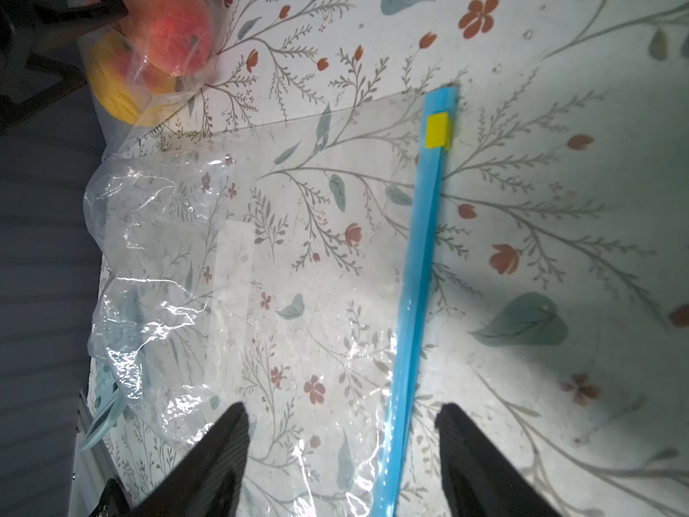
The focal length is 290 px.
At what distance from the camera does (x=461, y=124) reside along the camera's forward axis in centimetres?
13.0

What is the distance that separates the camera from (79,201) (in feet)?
1.512

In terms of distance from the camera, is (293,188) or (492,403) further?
(293,188)

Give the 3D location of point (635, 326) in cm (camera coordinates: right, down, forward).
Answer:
(9.7, 2.1, 9.5)

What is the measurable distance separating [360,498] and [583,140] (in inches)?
7.43

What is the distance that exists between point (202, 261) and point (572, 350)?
269 millimetres

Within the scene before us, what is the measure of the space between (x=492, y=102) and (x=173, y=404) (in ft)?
1.166

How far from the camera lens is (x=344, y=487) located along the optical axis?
0.167m

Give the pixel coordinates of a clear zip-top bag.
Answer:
(303,268)

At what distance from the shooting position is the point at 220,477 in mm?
76

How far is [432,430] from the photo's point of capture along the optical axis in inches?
5.37

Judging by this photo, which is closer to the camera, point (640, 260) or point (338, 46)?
point (640, 260)

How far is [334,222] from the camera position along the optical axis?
0.174 m

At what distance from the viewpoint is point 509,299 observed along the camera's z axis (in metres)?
0.118

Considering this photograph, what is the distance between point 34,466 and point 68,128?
528mm

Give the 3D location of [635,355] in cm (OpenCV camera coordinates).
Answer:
(9.6, 3.0, 9.5)

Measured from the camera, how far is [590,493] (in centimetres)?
10.2
